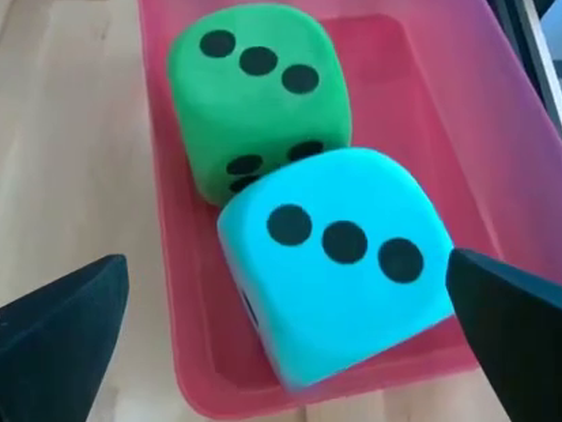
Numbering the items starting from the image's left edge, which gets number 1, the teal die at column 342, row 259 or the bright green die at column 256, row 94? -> the bright green die
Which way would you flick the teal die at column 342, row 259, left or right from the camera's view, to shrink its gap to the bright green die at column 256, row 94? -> left
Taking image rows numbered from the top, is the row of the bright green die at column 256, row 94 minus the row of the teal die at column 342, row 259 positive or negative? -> negative
